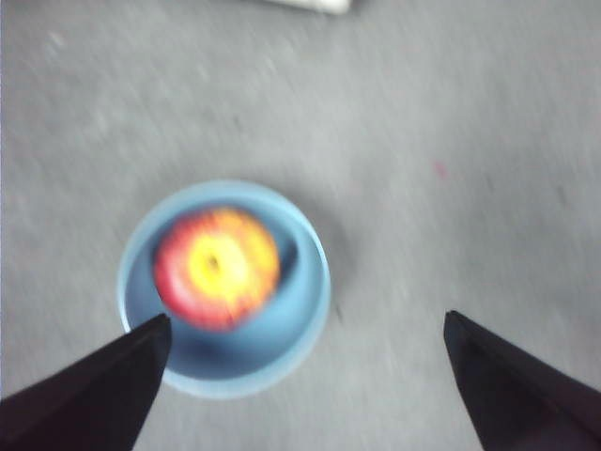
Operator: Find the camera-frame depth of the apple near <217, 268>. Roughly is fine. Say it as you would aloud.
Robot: Twenty-four centimetres
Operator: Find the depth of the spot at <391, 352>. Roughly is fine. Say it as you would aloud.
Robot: Twenty-nine centimetres
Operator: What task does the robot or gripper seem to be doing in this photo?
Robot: Moving fruit into or out of a bowl
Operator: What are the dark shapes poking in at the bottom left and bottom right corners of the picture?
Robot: The gripper's fingers
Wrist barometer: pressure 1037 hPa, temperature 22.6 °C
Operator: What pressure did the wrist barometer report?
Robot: The wrist barometer reported a pressure of 1037 hPa.
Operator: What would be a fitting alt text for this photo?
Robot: A red and yellow apple sits in a blue bowl on a speckled grey surface, seen from above between two dark gripper fingers.
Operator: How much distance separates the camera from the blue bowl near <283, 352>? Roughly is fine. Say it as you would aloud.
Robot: Twenty-five centimetres
